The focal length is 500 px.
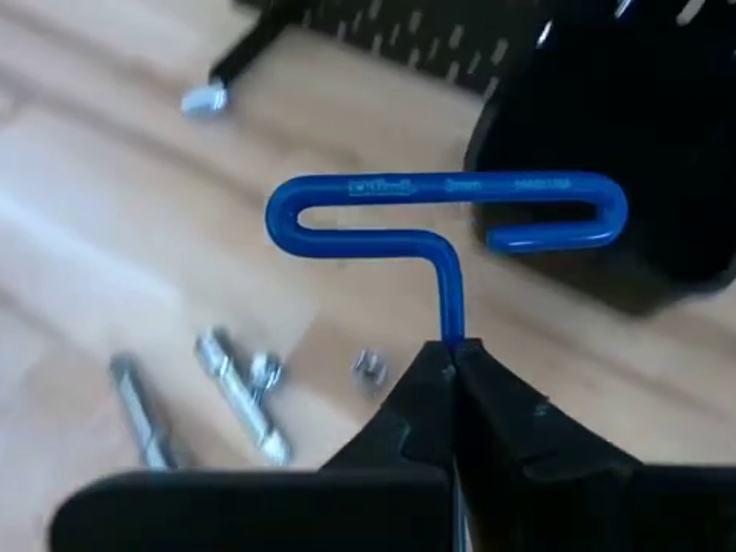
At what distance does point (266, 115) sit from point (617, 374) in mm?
259

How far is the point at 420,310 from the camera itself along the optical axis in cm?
26.0

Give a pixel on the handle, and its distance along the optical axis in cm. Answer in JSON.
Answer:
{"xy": [382, 192], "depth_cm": 10.2}

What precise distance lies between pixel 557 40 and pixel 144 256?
237 mm

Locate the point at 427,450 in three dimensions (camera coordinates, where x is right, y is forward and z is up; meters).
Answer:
(0.007, 0.059, -0.021)

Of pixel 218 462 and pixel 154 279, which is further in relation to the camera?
pixel 154 279

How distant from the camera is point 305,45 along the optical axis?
35.3cm

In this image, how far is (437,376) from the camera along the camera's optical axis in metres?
0.080

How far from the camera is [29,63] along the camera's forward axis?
36.3 centimetres

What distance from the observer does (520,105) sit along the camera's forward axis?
191 mm

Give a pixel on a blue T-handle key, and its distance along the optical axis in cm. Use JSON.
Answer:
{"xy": [442, 187], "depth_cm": 10.2}

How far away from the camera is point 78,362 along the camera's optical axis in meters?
0.262

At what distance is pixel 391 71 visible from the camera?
336mm

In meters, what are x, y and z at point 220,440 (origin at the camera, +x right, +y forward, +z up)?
(-0.069, 0.239, -0.077)

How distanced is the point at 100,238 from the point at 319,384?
0.156 m

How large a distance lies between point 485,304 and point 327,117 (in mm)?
160

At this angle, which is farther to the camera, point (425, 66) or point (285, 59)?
point (285, 59)

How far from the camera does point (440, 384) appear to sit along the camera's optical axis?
76 mm

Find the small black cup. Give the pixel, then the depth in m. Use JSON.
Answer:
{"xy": [641, 169], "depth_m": 0.192}

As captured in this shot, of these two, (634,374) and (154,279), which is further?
(154,279)
